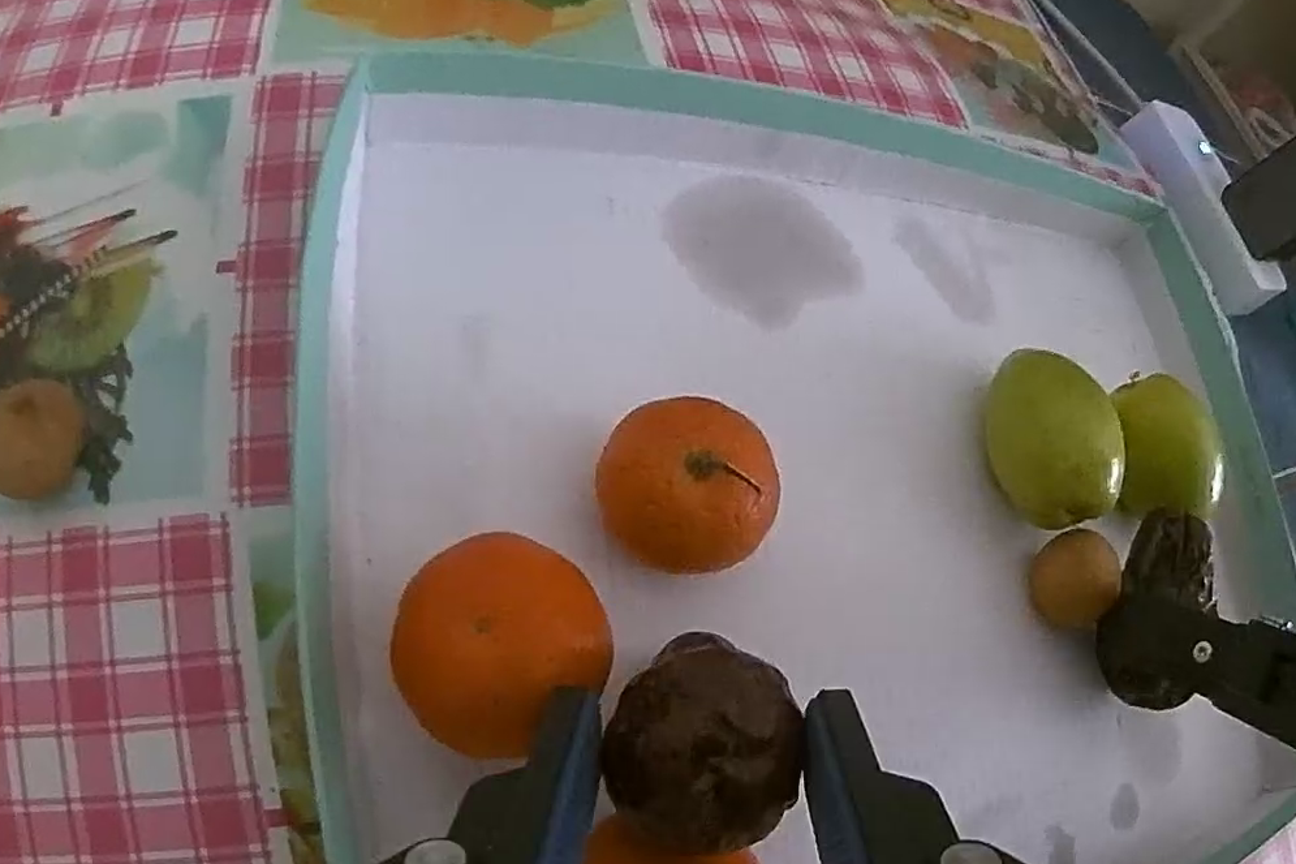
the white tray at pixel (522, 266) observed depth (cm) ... 18.5
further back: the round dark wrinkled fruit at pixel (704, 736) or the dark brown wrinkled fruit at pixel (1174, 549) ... dark brown wrinkled fruit
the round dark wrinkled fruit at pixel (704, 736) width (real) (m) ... 0.030
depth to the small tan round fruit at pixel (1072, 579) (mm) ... 194
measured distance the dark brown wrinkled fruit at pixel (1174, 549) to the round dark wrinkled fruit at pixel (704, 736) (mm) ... 158
